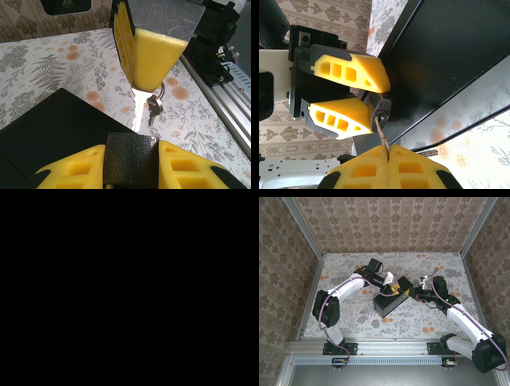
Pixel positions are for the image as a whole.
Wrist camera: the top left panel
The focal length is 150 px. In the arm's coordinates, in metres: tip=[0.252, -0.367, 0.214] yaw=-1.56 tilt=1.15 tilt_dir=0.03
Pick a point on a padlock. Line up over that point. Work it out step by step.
Padlock: at (131, 157)
Where the gripper would land: (129, 150)
Gap right in the image ~ 0.001 m
Gap up in the image ~ -0.007 m
Image right, in the arm's axes = (cos(yaw), sin(yaw)) = (cos(-1.56), sin(-1.56)) = (0.011, -1.000)
Image up, in the arm's axes = (-sin(yaw), cos(yaw)) = (1.000, 0.011)
Move = gap right * image right + gap up * image up = 0.001 * (0.011, -1.000) + (-0.007) * (1.000, 0.011) = (-0.007, -0.001) m
Target = tip + move = (0.252, -0.367) + (-0.007, -0.001) = (0.245, -0.368) m
Length of the move = sqrt((-0.007)**2 + (-0.001)**2) = 0.007 m
Lined up to begin with (within 0.02 m)? 0.007 < 0.02, so yes
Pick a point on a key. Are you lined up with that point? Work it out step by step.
Key: at (136, 112)
Where the gripper would land: (129, 150)
Gap right in the image ~ 0.005 m
Gap up in the image ~ 0.021 m
Image right, in the arm's axes = (cos(yaw), sin(yaw)) = (cos(-1.56), sin(-1.56)) = (0.011, -1.000)
Image up, in the arm's axes = (-sin(yaw), cos(yaw)) = (1.000, 0.011)
Move = gap right * image right + gap up * image up = 0.005 * (0.011, -1.000) + 0.021 * (1.000, 0.011) = (0.021, -0.005) m
Target = tip + move = (0.252, -0.367) + (0.021, -0.005) = (0.273, -0.372) m
Length of the move = sqrt(0.021**2 + (-0.005)**2) = 0.022 m
Lined up (within 0.02 m)? 0.022 >= 0.02, so no
